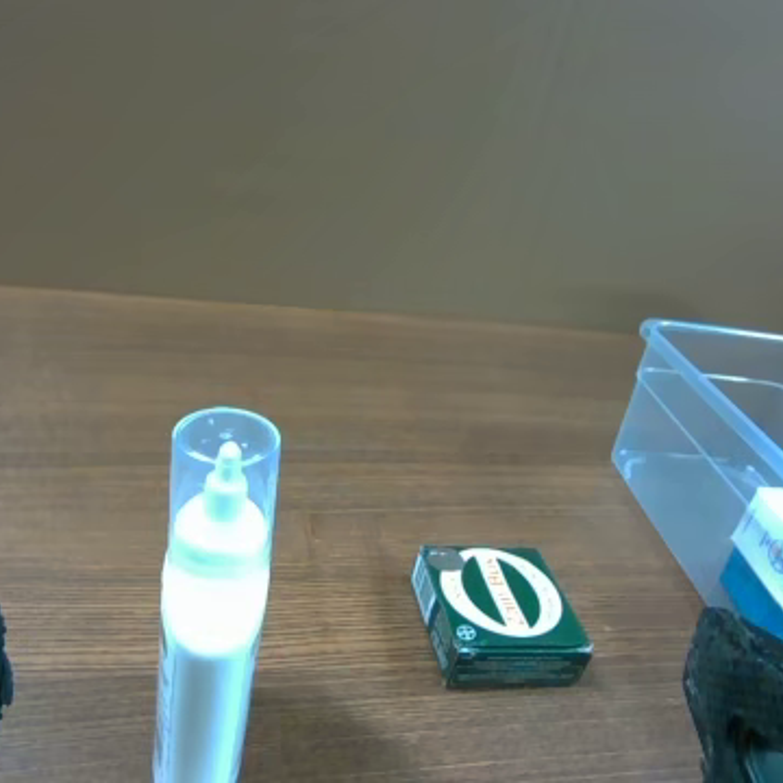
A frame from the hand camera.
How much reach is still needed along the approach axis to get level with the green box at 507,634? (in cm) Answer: around 15.5 centimeters
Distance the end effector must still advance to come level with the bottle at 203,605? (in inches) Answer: around 2.6 inches
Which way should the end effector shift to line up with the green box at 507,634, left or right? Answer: right
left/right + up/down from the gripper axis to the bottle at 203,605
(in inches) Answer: 1.5 inches to the left; 2.2 inches down
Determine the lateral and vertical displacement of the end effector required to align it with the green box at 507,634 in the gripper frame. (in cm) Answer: 6.7 centimeters to the right; 15.2 centimeters down
